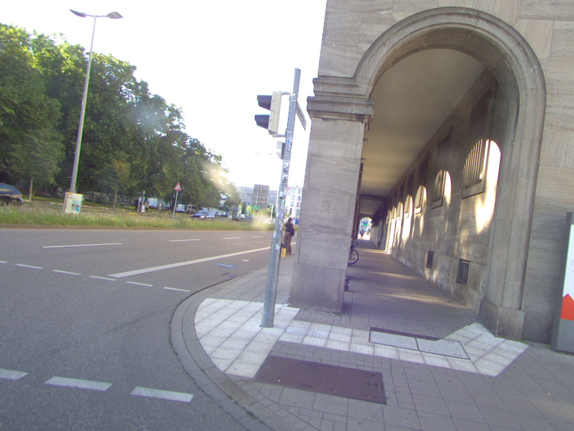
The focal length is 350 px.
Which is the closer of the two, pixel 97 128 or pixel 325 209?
pixel 325 209

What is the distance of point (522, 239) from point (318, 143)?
350cm

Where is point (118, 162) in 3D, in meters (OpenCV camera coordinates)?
(-19.49, -5.86, 42.35)

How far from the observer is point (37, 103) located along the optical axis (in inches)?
1214

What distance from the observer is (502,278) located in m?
5.38

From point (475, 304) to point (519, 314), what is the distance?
5.28 ft

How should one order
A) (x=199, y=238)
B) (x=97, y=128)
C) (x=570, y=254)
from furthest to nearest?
(x=97, y=128) → (x=199, y=238) → (x=570, y=254)

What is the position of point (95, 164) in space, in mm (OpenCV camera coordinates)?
(-21999, -5651, 42035)

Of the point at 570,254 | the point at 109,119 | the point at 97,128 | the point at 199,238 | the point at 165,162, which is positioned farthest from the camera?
the point at 165,162

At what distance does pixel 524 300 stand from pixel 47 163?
116 ft

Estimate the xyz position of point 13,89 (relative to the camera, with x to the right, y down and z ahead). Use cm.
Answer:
(-2238, -985, 3034)

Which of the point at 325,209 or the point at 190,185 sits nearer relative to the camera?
the point at 325,209

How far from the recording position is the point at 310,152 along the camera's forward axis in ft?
19.7

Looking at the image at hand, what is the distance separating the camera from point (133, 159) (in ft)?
150

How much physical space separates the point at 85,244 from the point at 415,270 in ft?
38.3

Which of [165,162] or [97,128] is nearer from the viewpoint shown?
[97,128]

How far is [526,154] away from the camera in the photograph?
17.5 feet

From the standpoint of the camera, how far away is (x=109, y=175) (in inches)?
1646

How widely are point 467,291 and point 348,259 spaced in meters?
3.34

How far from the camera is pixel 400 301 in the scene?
7251mm

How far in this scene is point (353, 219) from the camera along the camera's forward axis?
578cm

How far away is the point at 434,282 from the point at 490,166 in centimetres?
455

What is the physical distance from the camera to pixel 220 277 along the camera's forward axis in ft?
28.9
